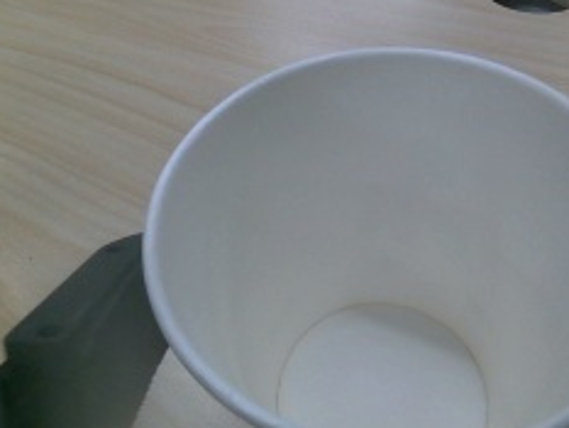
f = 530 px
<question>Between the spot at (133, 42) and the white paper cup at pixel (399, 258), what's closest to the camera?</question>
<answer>the white paper cup at pixel (399, 258)</answer>
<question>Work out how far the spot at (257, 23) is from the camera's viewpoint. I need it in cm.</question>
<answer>about 26.5 centimeters</answer>
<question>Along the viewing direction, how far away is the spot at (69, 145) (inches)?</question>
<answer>about 8.7 inches</answer>
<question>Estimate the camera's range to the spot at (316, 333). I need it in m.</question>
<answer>about 0.132 meters</answer>
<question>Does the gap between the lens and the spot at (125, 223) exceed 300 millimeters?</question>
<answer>no</answer>
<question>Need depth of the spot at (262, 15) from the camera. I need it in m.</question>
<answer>about 0.269 meters</answer>
